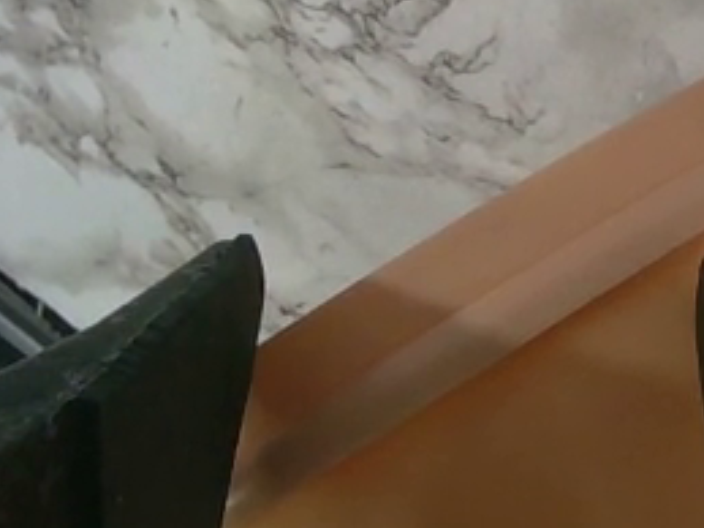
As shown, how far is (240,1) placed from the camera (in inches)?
17.52

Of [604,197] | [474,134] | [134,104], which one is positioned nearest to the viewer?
[604,197]

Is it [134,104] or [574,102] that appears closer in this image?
[574,102]

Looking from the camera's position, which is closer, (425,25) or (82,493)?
(82,493)

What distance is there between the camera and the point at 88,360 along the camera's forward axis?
0.11 meters

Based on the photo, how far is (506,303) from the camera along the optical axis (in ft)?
0.47

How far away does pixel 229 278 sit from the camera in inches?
5.47

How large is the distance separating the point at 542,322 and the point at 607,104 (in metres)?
0.22

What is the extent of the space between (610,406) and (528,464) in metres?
0.01

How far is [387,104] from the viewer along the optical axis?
40.8cm

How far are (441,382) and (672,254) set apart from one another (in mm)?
38

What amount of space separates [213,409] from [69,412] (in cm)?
3.7

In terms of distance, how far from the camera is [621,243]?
145 millimetres

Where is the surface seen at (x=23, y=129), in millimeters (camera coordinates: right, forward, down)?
(-160, 550, -67)

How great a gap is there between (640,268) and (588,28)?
222mm

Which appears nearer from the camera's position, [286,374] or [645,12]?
[286,374]

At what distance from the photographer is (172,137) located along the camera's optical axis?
0.48 meters

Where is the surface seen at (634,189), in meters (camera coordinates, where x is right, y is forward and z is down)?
(0.041, 0.151, -0.011)

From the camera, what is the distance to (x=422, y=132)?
0.40 meters

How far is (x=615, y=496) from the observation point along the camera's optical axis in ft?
0.49

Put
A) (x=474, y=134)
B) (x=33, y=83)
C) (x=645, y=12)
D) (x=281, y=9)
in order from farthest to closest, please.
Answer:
(x=33, y=83), (x=281, y=9), (x=474, y=134), (x=645, y=12)

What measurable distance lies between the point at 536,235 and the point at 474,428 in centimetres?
2.8

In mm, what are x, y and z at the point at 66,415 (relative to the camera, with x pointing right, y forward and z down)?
(-24, 97, 12)
